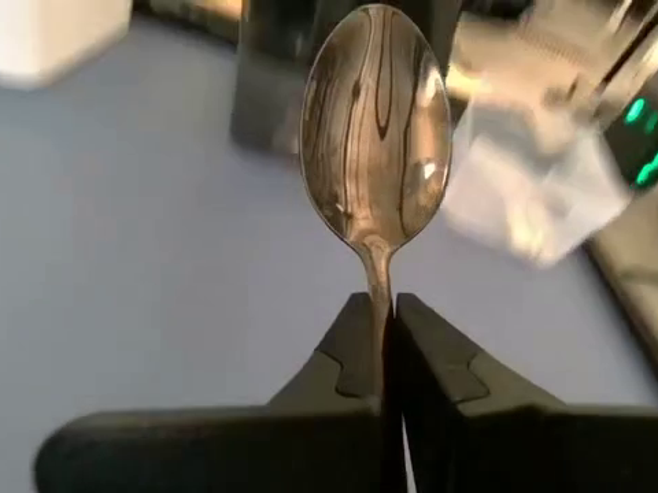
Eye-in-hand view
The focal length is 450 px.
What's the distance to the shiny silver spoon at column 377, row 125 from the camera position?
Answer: 10.3 cm
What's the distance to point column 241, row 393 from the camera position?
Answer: 23.9 cm
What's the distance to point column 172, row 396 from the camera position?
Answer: 22.6 cm
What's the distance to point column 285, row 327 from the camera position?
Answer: 27.6 cm
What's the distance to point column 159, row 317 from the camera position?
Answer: 25.3 cm
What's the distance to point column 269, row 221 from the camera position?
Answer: 33.6 cm
